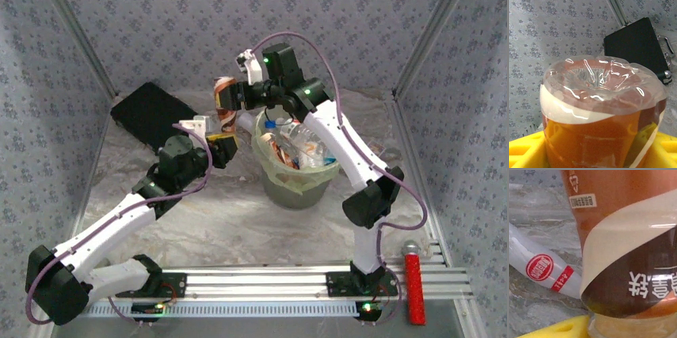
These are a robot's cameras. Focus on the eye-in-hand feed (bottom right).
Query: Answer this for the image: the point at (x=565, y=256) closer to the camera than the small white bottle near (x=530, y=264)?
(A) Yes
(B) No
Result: B
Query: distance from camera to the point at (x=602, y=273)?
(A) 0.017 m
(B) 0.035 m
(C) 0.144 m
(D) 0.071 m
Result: D
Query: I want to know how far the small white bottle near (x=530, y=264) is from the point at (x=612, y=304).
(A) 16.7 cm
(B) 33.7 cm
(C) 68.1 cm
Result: B
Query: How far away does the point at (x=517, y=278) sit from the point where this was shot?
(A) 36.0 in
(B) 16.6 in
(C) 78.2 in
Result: B
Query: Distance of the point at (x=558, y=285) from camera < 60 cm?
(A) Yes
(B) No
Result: A
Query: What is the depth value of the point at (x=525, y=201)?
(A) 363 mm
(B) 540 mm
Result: B
